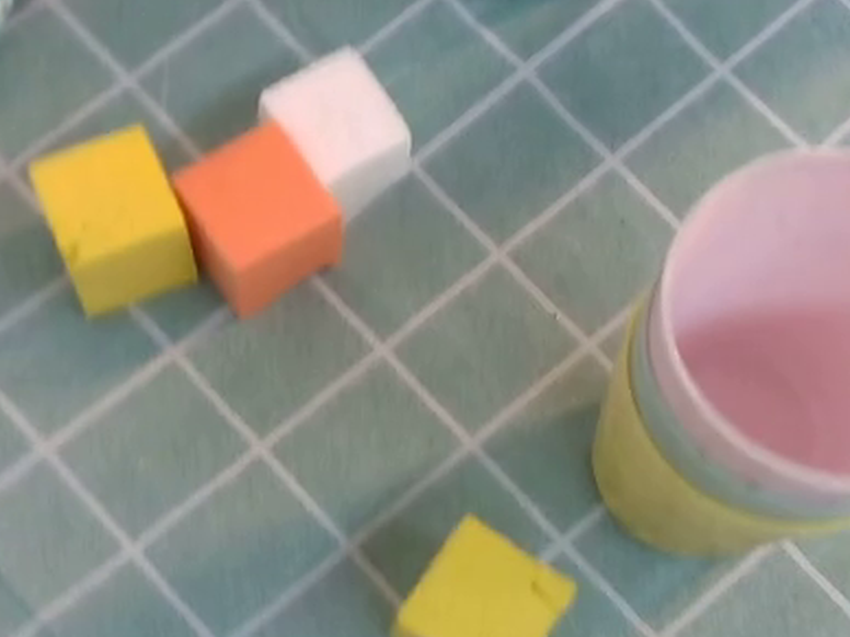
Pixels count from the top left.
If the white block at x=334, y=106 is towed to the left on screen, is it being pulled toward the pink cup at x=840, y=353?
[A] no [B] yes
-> [A]
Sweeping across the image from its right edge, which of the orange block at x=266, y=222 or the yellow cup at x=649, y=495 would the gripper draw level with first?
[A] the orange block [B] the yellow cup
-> [B]
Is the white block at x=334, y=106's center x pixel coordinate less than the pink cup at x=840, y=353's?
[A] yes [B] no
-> [A]
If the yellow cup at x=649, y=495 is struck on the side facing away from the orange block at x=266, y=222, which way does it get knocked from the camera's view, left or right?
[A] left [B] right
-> [A]
